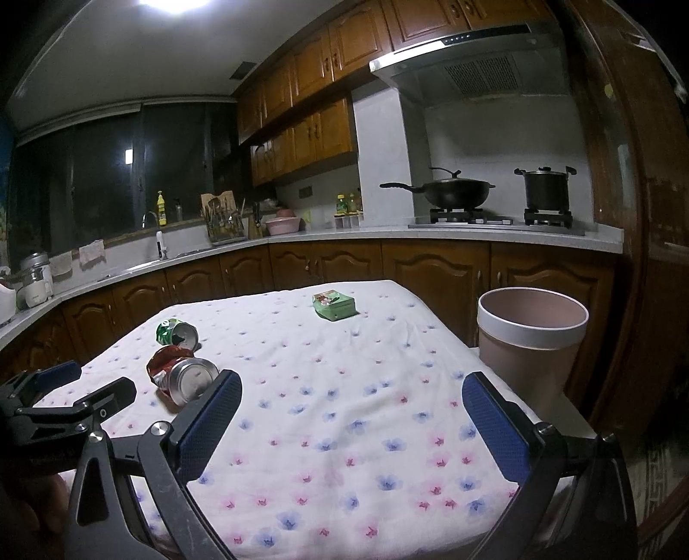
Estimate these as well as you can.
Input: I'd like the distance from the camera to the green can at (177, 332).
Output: 36.2 cm, roughly.
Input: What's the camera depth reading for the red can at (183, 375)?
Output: That's 23.7 cm.
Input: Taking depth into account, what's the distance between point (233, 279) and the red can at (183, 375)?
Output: roughly 143.5 cm
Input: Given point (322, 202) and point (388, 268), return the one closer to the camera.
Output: The closer one is point (388, 268).
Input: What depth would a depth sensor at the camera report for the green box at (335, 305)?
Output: Close to 47.0 cm.
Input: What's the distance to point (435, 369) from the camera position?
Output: 28.4 cm, roughly.
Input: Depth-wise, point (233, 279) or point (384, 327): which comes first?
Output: Pretty sure it's point (384, 327).
